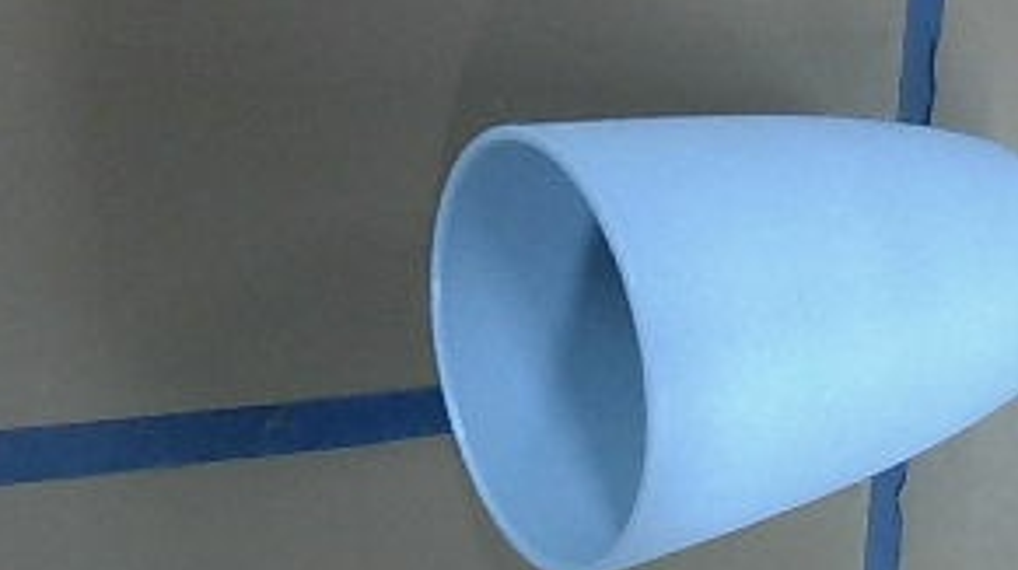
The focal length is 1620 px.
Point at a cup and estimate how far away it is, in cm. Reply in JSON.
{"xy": [704, 319], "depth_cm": 25.0}
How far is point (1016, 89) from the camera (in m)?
0.377
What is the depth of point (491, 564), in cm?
33.0
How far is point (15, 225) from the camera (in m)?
0.278
